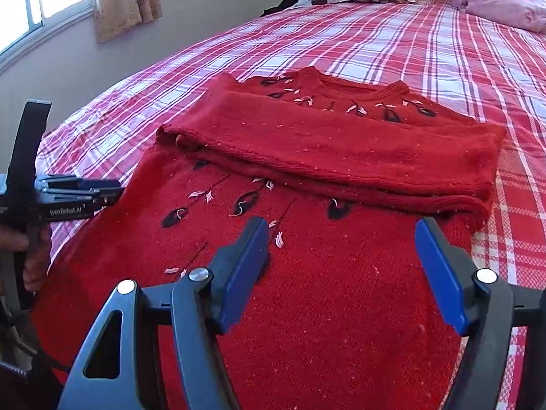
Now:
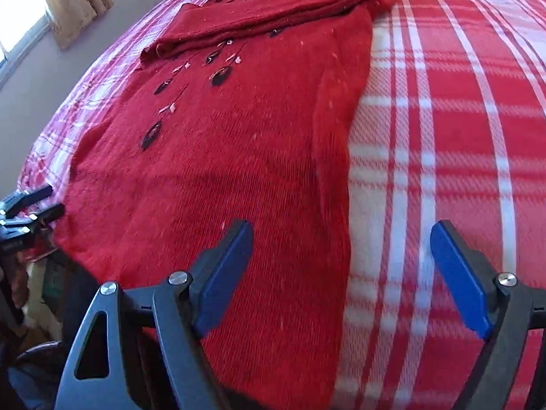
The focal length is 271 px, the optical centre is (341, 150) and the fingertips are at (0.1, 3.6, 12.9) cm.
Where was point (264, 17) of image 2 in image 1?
[324, 175]
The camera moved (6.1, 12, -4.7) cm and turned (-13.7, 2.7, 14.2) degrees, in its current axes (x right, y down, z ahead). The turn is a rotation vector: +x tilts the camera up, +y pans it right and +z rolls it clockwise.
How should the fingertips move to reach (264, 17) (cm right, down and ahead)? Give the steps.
In image 1: (324, 175)
Lens distortion: too large to triangulate
Depth by eye ≈ 26.5 cm
Right of the camera ≈ -8.4 cm
Down from the camera ≈ -14.8 cm
From the fingertips = (right, down, depth) - fingertips = (-8.4, -14.8, 26.5) - (0.1, 3.6, 12.9) = (-8.5, -18.4, 13.6) cm
Would the fingertips close on that exact spot? no
